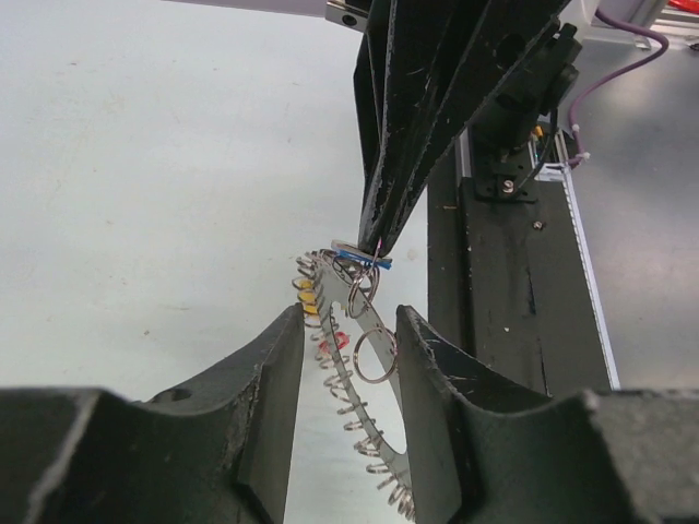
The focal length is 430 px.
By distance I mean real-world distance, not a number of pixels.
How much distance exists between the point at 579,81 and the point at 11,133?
0.732 meters

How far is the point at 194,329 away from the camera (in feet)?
1.235

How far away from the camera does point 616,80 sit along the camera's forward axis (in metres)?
0.613

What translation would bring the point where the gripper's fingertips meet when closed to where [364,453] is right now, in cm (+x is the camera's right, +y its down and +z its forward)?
(1.0, 13.1, 18.5)

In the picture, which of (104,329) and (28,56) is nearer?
(104,329)

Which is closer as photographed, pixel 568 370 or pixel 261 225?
pixel 568 370

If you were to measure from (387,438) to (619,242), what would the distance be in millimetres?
329

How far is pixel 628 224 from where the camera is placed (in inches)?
18.61

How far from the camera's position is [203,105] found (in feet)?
1.728

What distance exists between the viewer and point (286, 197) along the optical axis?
0.460 m

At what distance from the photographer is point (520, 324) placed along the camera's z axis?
0.398 m

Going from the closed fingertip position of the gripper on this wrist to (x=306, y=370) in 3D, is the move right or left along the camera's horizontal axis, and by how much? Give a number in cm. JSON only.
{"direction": "left", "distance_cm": 3.8}

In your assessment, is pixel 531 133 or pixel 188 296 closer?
pixel 188 296

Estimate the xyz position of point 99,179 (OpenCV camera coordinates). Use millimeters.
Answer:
(-272, -92, 455)

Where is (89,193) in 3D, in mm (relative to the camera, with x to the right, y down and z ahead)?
(-278, -75, 444)

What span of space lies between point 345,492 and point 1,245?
0.392 metres

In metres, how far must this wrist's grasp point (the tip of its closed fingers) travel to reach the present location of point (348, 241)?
0.290

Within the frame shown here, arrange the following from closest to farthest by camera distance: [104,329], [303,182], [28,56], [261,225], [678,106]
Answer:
[104,329] → [261,225] → [303,182] → [28,56] → [678,106]

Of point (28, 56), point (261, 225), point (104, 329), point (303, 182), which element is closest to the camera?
point (104, 329)

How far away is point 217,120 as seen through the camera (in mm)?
515

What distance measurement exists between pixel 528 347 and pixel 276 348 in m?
0.339

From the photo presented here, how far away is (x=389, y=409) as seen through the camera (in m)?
0.355

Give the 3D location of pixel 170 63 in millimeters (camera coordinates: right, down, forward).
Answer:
(-244, -269, 565)

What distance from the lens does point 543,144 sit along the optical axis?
1.699ft

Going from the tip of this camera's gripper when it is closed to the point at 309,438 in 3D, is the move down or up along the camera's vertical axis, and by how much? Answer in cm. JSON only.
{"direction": "down", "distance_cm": 12.0}

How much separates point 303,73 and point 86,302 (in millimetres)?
390

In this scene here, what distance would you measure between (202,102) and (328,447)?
0.433 m
